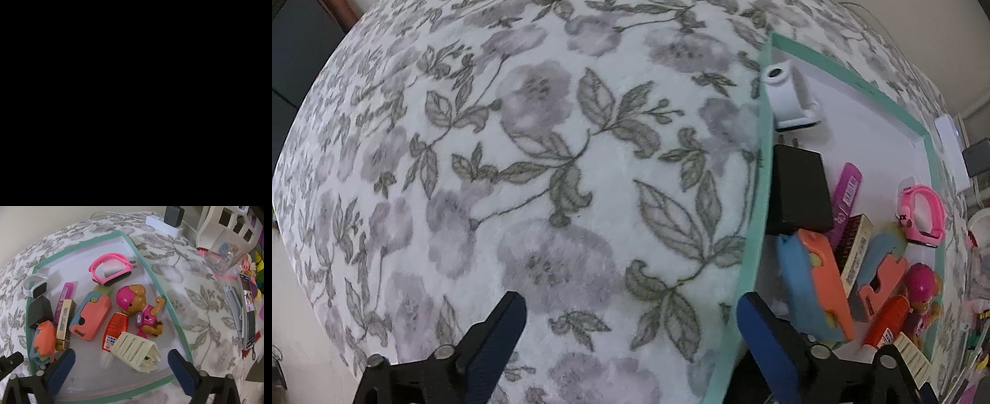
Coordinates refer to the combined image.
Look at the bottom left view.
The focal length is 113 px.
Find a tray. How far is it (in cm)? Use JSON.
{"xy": [179, 328], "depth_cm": 13.3}
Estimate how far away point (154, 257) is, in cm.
20.9
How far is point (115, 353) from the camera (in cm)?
12.4
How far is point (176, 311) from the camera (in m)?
0.17
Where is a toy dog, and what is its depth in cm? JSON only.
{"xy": [140, 308], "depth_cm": 14.3}
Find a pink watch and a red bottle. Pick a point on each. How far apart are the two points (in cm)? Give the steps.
Pink watch: at (119, 277), depth ≈ 15.8 cm
Red bottle: at (115, 330), depth ≈ 14.2 cm
Offset across the image ≈ 7.4 cm
Depth offset = 15.8 - 14.2 = 1.6 cm
Total distance = sqrt(offset across the image^2 + depth offset^2) = sqrt(7.4^2 + 1.6^2) = 7.6 cm
